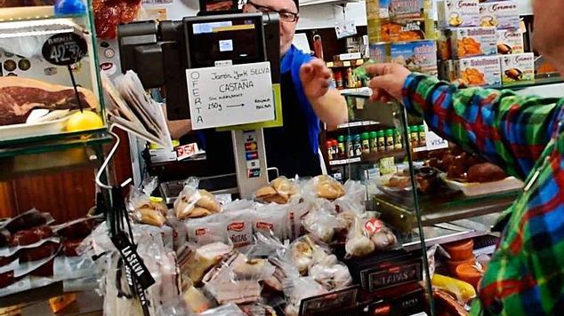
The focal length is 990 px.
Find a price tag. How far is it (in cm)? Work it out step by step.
Location: (230, 95)
Edges: (189, 99), (272, 91)
Span in the image = sqrt((272 - 189)**2 + (99 - 91)**2) = 83 px
Physical span ~ 18.6 cm
Depth = focal length * physical span / span in the image = 990 * 18.6 / 83 = 221.9 cm
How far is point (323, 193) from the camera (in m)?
2.26
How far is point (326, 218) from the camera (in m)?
2.17
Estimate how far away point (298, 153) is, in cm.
314.5
